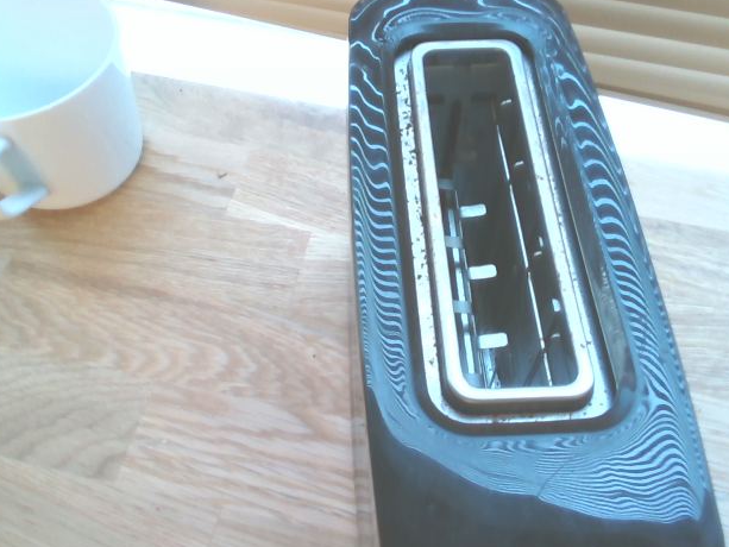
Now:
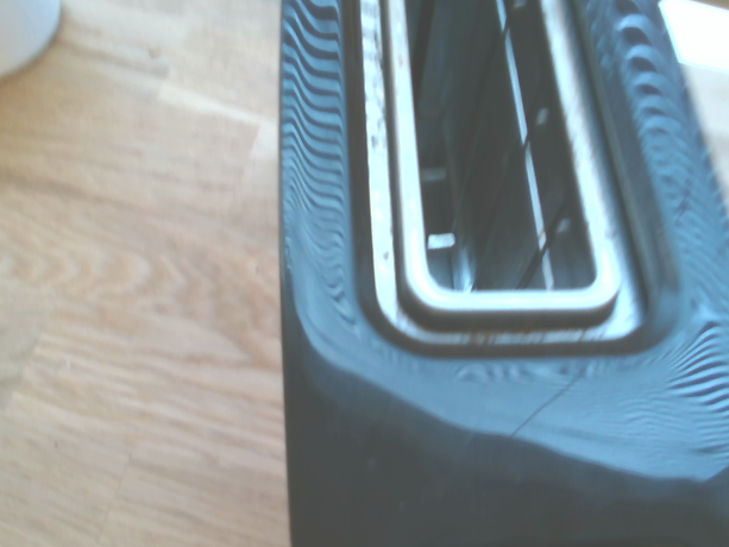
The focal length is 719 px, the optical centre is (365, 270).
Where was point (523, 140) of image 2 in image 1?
[526, 268]
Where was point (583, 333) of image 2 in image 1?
[571, 413]
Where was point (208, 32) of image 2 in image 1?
[265, 155]
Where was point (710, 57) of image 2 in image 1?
[691, 157]
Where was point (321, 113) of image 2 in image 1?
[382, 260]
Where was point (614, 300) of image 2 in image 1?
[591, 390]
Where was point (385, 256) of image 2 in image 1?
[432, 361]
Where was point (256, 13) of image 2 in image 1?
[304, 137]
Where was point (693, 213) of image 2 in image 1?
[647, 325]
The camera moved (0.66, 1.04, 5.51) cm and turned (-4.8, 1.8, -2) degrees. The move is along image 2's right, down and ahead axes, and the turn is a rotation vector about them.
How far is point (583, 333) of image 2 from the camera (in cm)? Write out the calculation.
In image 1: (571, 413)
Lens distortion: small
Without the rotation = (571, 413) rotated by (4.8, -1.8, 2) degrees = (540, 357)
Shift in x = 540 - 583 = -43 px
Pixels from centre = 540 - 365 = 175 px
Depth = (focal length * move right - pixels from centre * move ahead) / shift = (719 * 0.66 - 175 * 5.51) / (-43) = (474.54 - 964.25) / (-43) = -489.71 / (-43) = 11.4 cm
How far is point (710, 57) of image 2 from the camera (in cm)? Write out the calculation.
In image 1: (691, 157)
Lens distortion: small
Without the rotation = (691, 157) rotated by (4.8, -1.8, 2) degrees = (674, 108)
Shift in y = 108 - 57 = 51 px
Pixels from centre = 108 - 270 = -162 px
Depth = (focal length * move down - pixels from centre * move ahead) / shift = (719 * 1.04 - (-162) * 5.51) / 51 = (747.76 - (-892.62)) / 51 = 1640.38 / 51 = 32.2 cm
